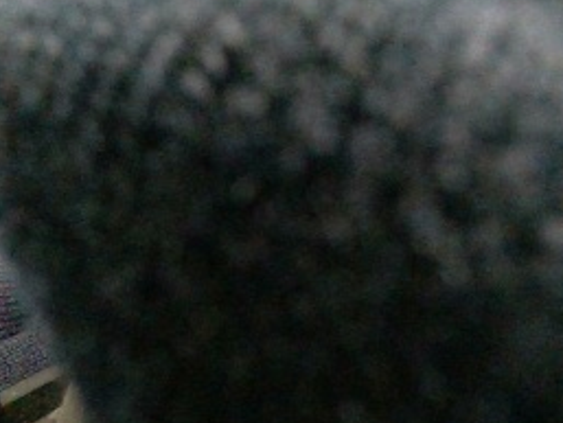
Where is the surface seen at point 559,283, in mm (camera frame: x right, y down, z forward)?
(27, 7, 47)

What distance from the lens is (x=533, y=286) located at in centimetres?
4.7

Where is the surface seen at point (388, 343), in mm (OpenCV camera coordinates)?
(11, 14, 50)

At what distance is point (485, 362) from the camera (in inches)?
1.85

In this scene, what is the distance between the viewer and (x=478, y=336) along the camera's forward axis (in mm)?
48

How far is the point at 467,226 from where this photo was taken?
0.050 meters

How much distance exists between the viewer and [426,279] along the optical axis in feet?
0.163

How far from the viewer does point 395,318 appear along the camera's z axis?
1.98 inches

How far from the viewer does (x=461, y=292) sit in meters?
0.049

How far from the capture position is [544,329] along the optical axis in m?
0.046

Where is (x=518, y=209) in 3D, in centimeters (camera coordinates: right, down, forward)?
(2.4, 0.0, 4.9)

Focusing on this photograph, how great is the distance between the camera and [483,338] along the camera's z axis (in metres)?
0.047
